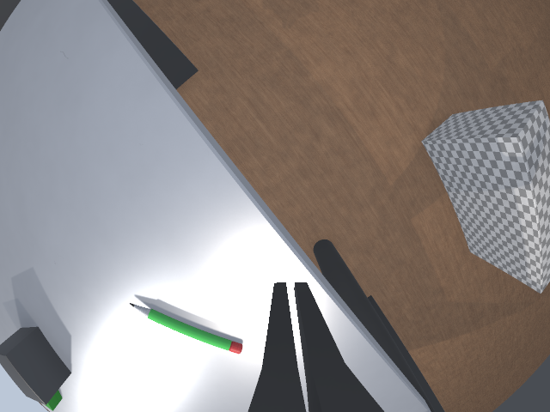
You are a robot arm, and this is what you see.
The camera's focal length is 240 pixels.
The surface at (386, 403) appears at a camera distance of 19.6 cm.
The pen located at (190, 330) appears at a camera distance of 16.2 cm.
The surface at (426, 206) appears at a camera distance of 98.1 cm.
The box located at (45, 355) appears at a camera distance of 17.0 cm.
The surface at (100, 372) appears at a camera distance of 19.0 cm.
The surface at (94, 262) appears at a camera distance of 16.0 cm.
